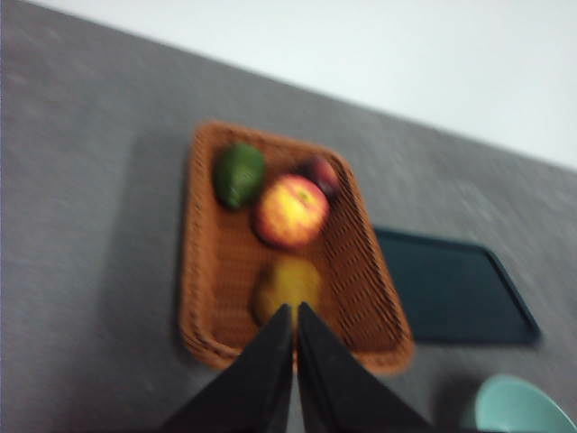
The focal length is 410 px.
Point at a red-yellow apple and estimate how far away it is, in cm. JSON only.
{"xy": [290, 211], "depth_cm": 39.4}
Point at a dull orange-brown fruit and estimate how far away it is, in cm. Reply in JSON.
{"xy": [287, 281], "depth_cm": 34.9}
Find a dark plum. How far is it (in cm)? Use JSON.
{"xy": [320, 171], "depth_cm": 45.8}
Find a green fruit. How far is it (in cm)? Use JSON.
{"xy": [238, 174], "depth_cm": 42.1}
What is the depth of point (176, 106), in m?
0.56
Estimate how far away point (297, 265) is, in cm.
36.1
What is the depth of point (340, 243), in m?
0.45
